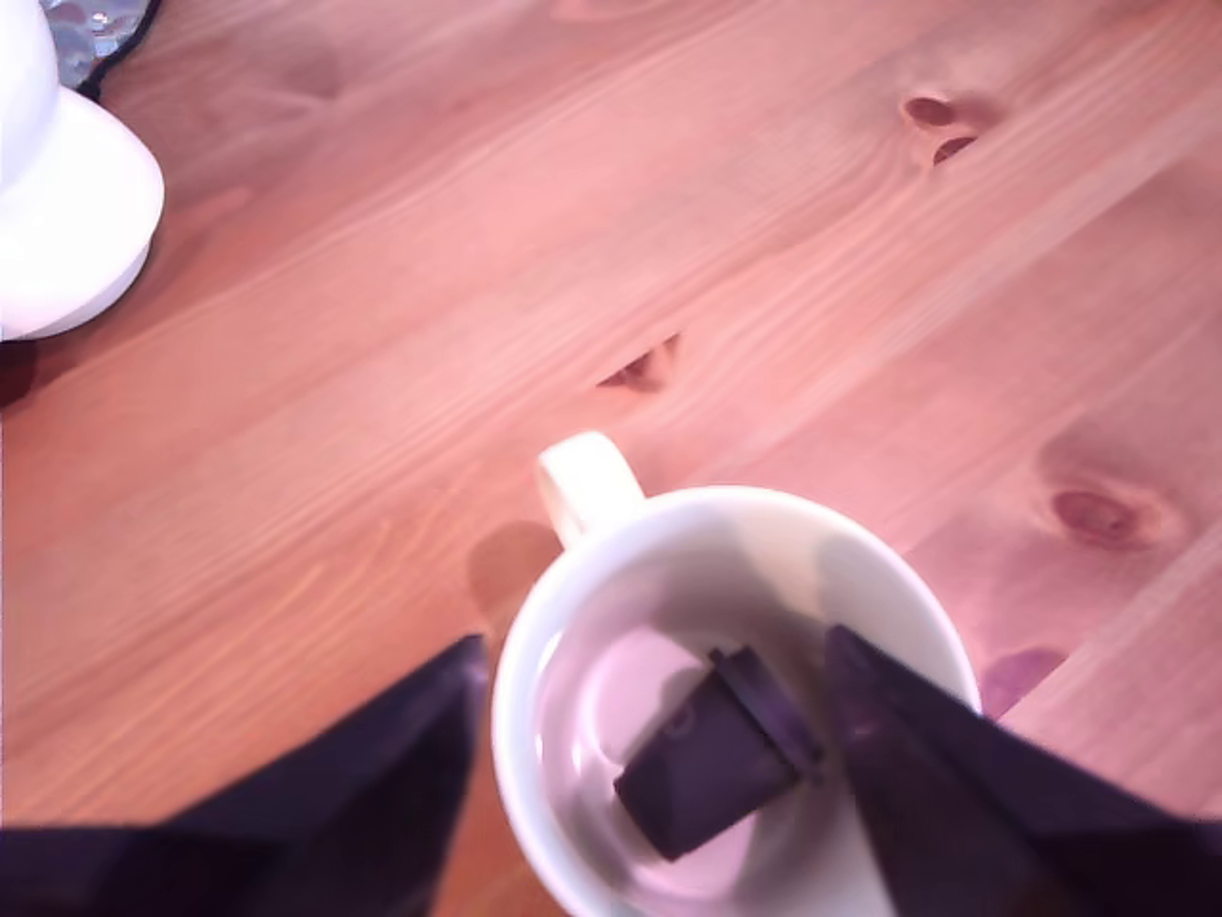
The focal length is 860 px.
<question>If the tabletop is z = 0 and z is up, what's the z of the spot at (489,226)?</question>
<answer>Approximately 0.0cm</answer>
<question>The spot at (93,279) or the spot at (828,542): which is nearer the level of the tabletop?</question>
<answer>The spot at (93,279)</answer>
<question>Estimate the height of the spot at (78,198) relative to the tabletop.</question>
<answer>Approximately 3.5cm</answer>
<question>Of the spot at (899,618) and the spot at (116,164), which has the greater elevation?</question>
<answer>The spot at (899,618)</answer>
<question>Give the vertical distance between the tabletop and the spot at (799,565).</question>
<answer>Approximately 6.4cm</answer>
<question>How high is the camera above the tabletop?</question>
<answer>Approximately 22.8cm</answer>
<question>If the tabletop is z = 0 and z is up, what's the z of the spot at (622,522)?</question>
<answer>Approximately 7.9cm</answer>
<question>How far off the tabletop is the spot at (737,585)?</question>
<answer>Approximately 4.7cm</answer>
